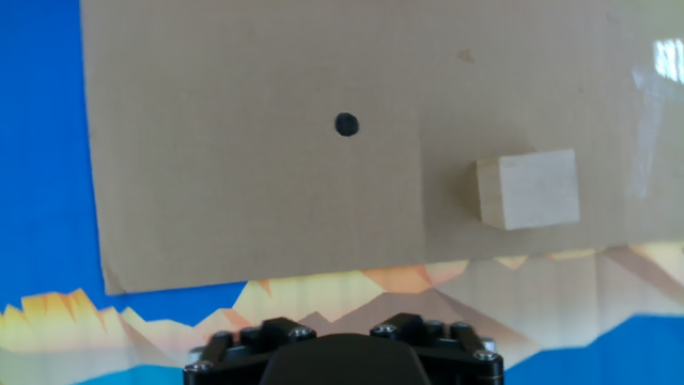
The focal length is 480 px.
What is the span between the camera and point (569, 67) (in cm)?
44.3

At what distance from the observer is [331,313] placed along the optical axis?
1.477ft

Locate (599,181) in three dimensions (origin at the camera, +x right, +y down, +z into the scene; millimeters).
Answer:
(233, -17, 447)

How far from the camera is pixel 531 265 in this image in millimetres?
452

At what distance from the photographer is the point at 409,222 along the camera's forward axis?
445 mm

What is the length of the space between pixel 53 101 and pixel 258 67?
0.186m

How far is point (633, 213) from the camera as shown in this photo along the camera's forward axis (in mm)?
450

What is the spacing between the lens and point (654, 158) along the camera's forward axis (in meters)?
0.448

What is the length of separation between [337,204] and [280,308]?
0.361ft

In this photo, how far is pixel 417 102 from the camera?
1.445 feet

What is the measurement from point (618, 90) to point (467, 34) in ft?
0.486

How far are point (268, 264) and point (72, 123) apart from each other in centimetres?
21.8

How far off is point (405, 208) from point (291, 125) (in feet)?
0.423

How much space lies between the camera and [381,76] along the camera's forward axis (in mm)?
439

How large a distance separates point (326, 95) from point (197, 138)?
4.86 inches

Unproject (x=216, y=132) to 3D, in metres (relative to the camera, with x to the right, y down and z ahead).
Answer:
(-0.118, -0.061, 0.438)

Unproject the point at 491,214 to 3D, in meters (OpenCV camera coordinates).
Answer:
(0.125, 0.013, 0.418)

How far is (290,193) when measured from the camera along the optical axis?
44.1cm
